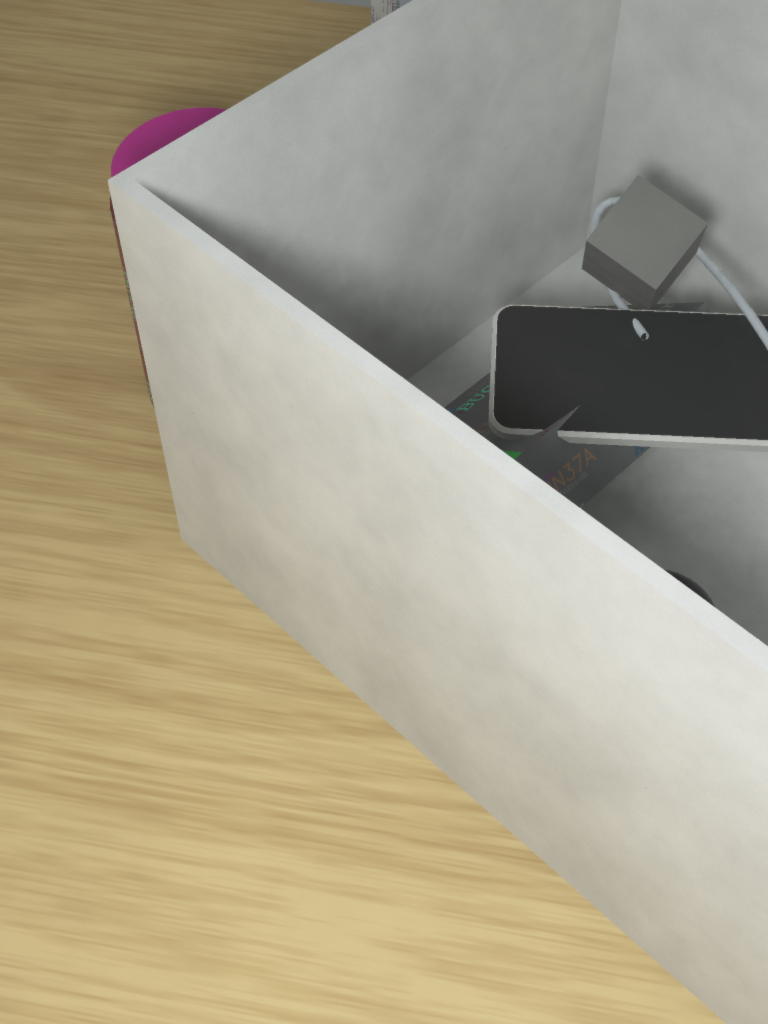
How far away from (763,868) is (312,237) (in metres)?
0.32

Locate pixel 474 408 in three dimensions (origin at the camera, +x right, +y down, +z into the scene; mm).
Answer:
(43, -49, 664)

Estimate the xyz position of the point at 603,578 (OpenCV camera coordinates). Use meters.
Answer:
(0.065, 0.020, 0.414)

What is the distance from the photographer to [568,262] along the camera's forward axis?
789 mm

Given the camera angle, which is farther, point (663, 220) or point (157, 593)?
point (157, 593)

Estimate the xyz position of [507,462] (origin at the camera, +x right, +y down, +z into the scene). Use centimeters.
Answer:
(3.7, -1.5, 42.4)

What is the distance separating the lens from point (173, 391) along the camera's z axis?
1.887 feet

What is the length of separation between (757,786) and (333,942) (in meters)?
0.21

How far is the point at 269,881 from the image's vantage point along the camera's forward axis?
1.886 ft

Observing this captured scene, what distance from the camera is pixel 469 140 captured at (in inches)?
25.47

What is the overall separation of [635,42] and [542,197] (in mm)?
89

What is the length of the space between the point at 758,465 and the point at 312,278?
0.25m

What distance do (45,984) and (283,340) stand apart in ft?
0.90

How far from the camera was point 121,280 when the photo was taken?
787 mm

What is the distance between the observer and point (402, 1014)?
1.780 ft

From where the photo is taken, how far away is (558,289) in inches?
30.57

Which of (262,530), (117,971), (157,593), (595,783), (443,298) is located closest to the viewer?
(595,783)

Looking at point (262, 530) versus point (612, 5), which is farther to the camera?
point (612, 5)

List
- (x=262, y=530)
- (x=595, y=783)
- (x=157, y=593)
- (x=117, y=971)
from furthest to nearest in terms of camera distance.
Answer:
(x=157, y=593) > (x=262, y=530) > (x=117, y=971) > (x=595, y=783)

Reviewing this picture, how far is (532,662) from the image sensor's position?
0.48 m

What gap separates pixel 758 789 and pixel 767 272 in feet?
1.18

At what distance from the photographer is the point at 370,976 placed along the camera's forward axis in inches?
21.70

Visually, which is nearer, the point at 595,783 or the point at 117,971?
the point at 595,783
